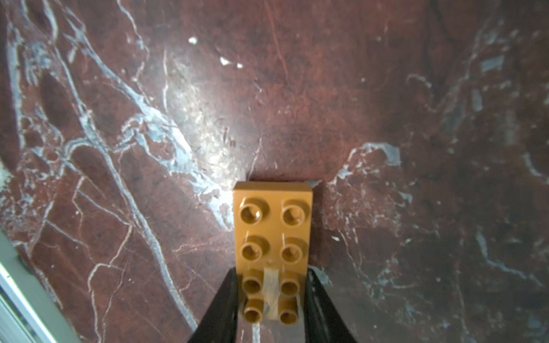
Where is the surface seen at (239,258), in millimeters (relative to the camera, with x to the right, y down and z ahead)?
(-13, 36, 83)

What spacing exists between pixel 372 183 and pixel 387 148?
1.5cm

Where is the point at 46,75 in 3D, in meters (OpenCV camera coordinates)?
(-0.107, -0.041, 0.092)

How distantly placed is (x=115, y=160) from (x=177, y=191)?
0.115 feet

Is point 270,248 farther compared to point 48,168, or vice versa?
point 48,168

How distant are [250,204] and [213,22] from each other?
7.0cm

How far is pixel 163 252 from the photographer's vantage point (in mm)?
106

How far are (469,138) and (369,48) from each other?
0.168ft

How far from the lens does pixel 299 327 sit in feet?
0.347

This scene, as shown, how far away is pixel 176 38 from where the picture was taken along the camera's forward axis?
0.081 metres

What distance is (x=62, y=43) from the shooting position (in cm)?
8.7

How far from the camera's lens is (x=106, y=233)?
10.9cm

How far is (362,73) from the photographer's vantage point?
0.245 ft

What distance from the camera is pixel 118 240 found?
0.356ft

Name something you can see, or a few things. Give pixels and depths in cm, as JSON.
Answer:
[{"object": "tan brick", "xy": [273, 232], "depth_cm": 7.9}]

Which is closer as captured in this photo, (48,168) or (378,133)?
(378,133)

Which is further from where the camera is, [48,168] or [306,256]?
[48,168]

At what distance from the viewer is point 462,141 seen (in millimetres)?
75
